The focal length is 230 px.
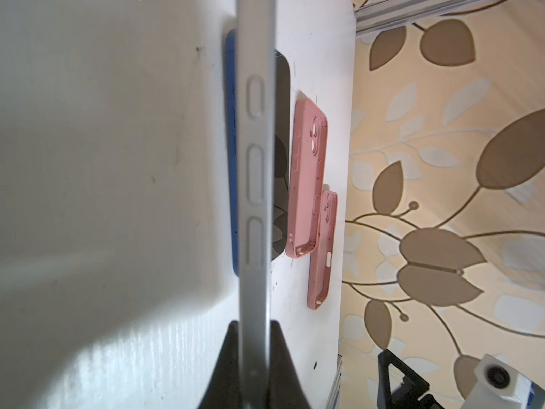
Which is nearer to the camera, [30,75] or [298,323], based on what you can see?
[30,75]

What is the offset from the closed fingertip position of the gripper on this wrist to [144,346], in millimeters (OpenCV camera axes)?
(-47, 7, 1)

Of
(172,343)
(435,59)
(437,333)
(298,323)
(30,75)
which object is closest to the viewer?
(30,75)

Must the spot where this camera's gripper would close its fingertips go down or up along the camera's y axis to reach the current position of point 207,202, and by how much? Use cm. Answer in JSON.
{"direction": "up", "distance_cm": 5.2}

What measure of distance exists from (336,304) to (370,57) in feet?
1.627

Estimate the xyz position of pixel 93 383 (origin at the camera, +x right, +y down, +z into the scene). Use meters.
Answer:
(-0.066, 0.061, 0.078)

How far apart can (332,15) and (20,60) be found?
0.360 metres

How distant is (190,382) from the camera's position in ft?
0.400

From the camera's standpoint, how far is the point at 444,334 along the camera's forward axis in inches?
19.60

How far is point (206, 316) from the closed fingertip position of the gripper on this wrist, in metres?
0.047

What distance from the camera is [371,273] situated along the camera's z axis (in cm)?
55.0

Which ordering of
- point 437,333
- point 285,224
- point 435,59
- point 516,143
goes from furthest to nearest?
point 437,333, point 435,59, point 516,143, point 285,224

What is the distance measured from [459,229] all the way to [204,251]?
53.1 cm

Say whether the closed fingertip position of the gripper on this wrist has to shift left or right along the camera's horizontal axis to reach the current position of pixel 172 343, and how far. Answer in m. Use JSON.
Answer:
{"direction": "left", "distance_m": 0.041}

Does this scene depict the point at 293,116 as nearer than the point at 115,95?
No

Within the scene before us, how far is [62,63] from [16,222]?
0.046 metres

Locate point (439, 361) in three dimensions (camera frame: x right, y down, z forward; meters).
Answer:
(0.345, 0.305, 0.504)

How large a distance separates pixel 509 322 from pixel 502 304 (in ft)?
0.104

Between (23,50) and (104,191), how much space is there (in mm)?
41

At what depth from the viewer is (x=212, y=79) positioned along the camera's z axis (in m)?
0.120

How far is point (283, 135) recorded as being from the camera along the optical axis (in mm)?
182

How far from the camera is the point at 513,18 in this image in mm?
419

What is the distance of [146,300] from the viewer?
9.4 cm

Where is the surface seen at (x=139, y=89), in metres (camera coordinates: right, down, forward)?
(-0.052, -0.042, 0.085)

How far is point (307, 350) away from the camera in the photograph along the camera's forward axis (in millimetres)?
317

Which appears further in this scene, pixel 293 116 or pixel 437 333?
pixel 437 333

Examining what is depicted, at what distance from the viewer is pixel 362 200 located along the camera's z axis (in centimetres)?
54.6
